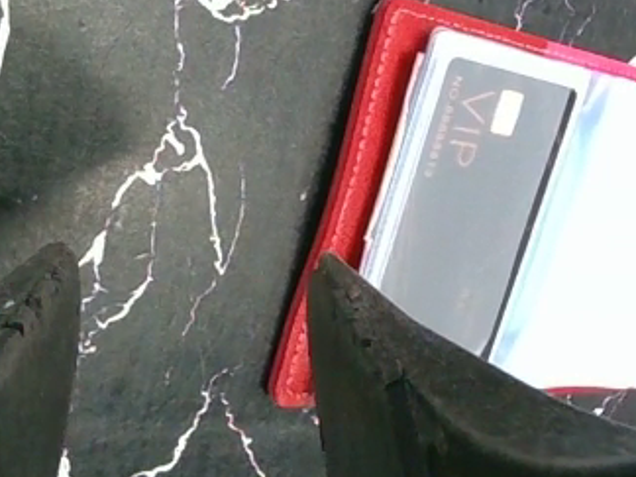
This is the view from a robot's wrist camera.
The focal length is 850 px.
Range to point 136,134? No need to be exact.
It's about 171 mm away.
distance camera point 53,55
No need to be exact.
I'd say 155 mm.
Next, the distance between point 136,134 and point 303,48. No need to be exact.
roughly 43 mm
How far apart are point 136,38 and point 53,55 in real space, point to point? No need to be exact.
Looks like 17 mm.
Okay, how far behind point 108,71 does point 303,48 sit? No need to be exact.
25 mm.
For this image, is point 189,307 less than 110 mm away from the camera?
nope
